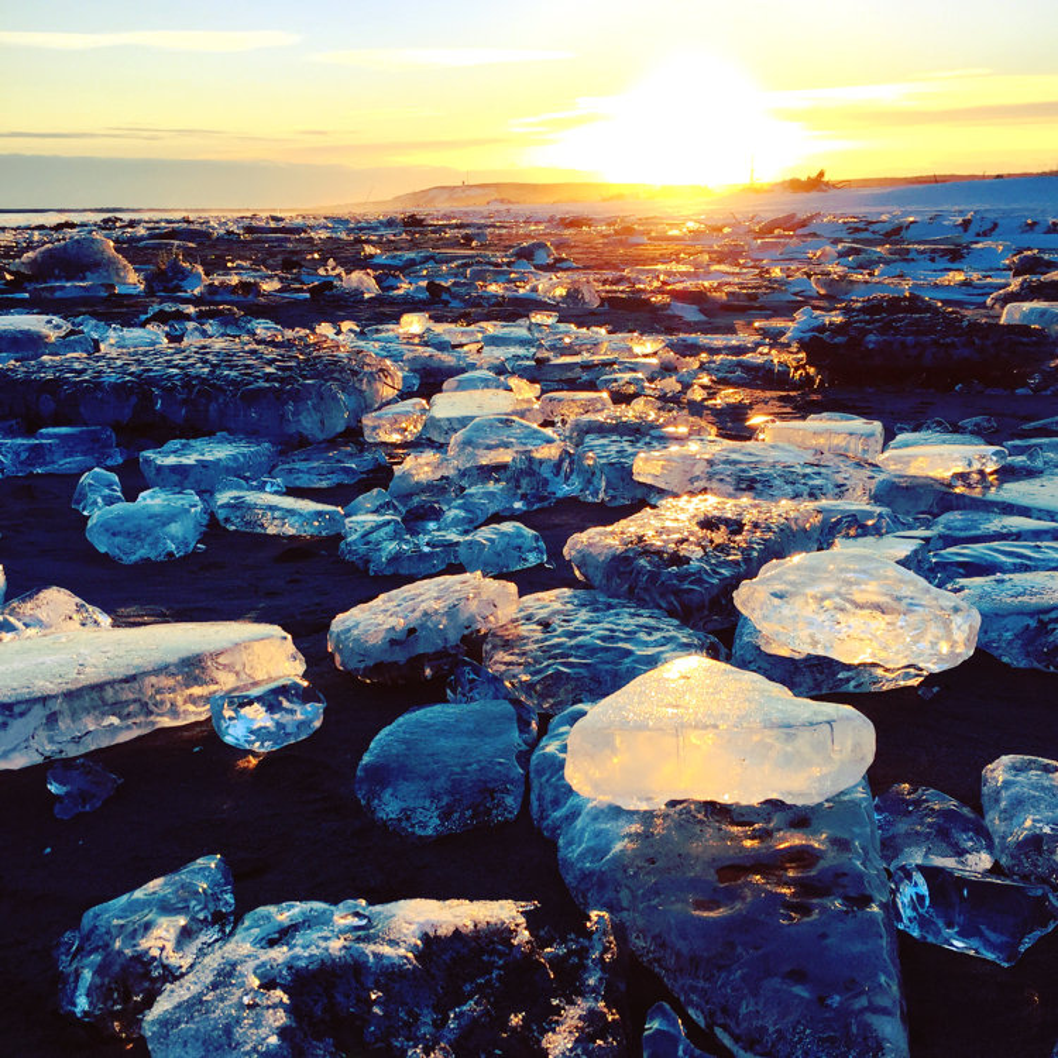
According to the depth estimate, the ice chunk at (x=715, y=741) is 1.3 metres from the camera.
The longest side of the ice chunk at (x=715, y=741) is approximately 0.3 metres.
